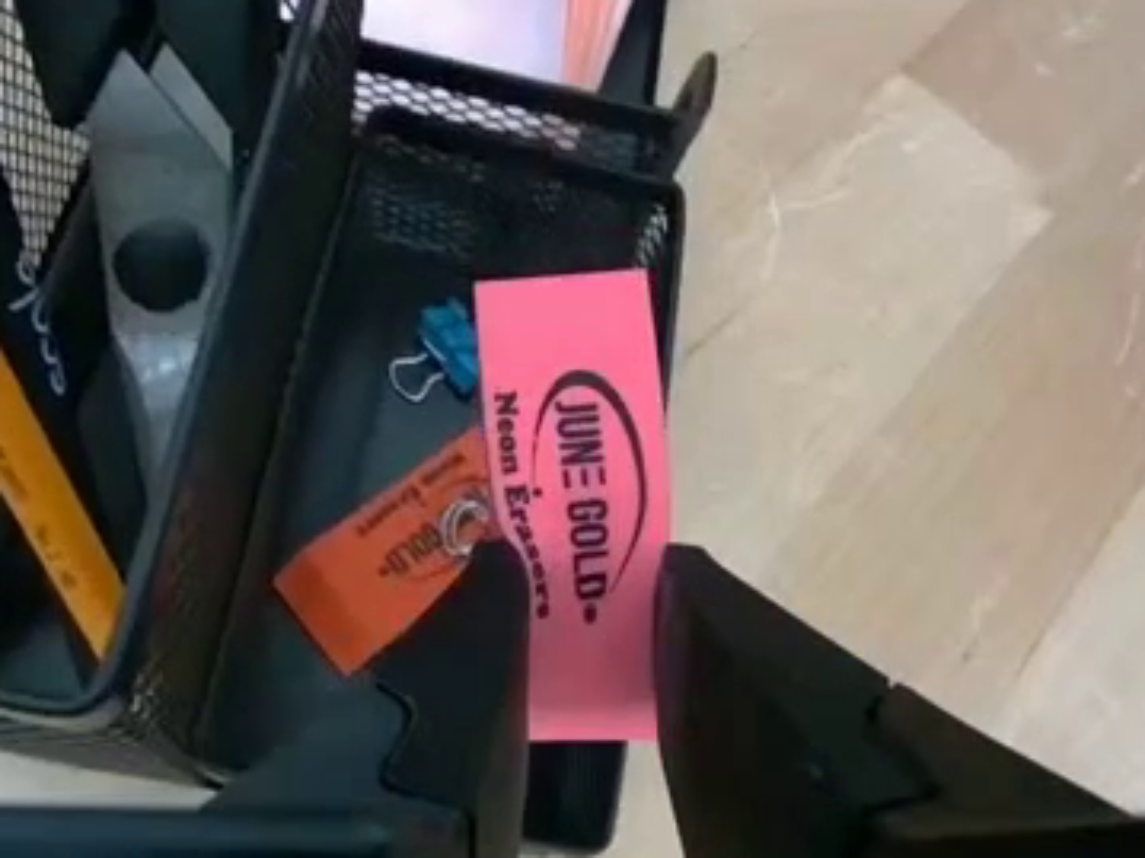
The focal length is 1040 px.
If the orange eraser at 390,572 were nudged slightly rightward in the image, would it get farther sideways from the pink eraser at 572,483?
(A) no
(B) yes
A
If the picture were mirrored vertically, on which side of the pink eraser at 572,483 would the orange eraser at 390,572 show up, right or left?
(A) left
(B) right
A
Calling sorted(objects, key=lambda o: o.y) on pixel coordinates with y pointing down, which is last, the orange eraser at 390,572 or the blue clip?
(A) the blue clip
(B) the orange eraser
B
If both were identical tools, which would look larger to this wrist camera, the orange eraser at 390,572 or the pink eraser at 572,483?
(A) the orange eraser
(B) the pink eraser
B
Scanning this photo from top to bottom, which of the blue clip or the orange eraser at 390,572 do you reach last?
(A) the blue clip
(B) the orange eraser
B
